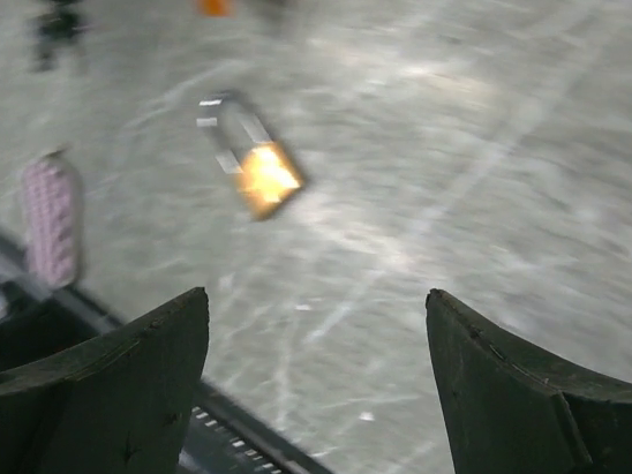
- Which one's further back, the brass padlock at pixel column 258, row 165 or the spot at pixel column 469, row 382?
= brass padlock at pixel column 258, row 165
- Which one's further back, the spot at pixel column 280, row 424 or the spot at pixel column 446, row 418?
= spot at pixel column 280, row 424
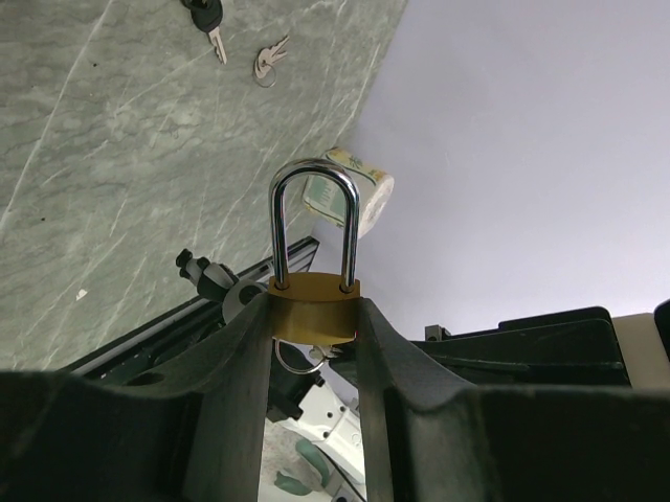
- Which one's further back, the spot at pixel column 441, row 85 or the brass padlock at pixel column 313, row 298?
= spot at pixel column 441, row 85
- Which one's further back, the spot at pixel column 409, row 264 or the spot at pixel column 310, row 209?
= spot at pixel column 409, row 264
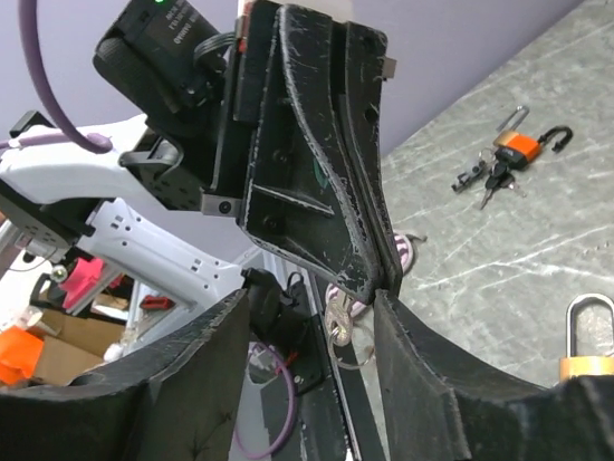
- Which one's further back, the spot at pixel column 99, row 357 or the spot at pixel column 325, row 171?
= spot at pixel column 99, row 357
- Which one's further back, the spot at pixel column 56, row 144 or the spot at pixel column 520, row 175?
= spot at pixel column 520, row 175
